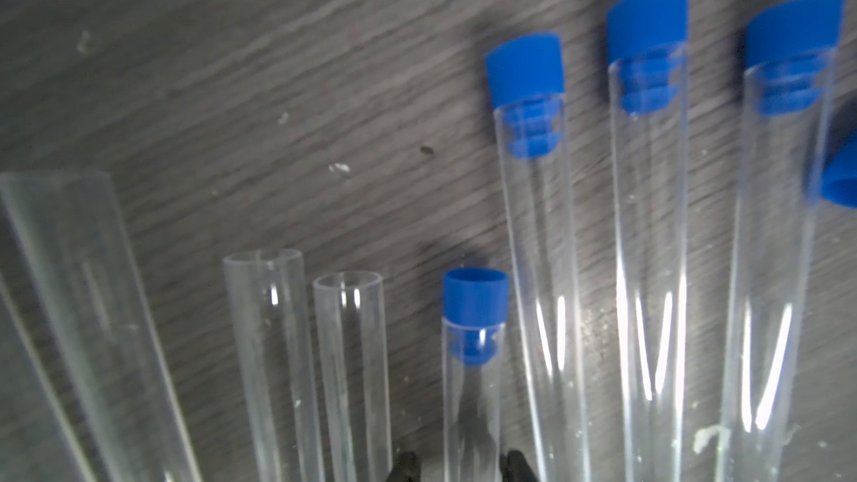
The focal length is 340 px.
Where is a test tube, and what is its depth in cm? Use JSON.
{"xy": [525, 67], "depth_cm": 7.0}
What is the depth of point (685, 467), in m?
0.111
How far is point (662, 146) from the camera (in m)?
0.085
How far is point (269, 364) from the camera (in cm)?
8.7
